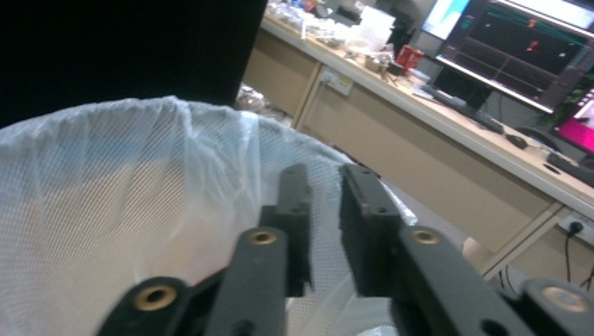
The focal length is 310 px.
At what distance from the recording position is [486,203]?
1278 millimetres

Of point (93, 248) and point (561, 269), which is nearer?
point (93, 248)

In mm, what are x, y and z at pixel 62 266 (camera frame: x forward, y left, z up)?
(208, 161, -68)

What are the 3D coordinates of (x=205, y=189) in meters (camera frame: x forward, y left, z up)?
(0.253, 0.076, -0.018)

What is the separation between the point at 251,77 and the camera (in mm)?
1685

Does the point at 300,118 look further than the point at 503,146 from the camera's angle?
Yes

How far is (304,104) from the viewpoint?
155.6cm

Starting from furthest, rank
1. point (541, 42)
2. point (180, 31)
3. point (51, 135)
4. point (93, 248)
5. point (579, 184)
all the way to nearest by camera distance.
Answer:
point (541, 42)
point (579, 184)
point (180, 31)
point (93, 248)
point (51, 135)

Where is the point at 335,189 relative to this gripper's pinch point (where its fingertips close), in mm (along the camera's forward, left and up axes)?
(127, -22, -11)

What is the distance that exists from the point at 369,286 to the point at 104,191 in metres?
0.20

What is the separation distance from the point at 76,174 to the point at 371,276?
19.2cm

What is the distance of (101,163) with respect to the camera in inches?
7.81

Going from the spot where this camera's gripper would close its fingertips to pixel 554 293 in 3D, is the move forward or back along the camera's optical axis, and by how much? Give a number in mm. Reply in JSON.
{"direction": "back", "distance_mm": 58}

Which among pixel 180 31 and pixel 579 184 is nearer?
pixel 180 31

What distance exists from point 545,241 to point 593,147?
0.50m

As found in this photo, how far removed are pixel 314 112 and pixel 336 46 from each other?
0.34 m

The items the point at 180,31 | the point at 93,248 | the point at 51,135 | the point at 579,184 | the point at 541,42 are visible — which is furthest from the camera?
the point at 541,42

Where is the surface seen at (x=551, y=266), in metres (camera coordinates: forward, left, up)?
(1.212, -1.021, -0.397)

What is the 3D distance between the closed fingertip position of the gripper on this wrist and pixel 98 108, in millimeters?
151

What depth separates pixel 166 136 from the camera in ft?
0.72

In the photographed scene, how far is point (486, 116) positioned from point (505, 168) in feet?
1.28

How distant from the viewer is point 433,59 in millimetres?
1534

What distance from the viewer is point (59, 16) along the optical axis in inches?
27.02

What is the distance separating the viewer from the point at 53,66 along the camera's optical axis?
28.66 inches

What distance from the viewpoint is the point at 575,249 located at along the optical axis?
3.761 feet

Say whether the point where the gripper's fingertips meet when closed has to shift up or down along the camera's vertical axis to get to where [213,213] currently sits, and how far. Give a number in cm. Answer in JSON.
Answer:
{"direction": "down", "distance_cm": 3.3}

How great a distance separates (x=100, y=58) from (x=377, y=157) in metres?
1.16
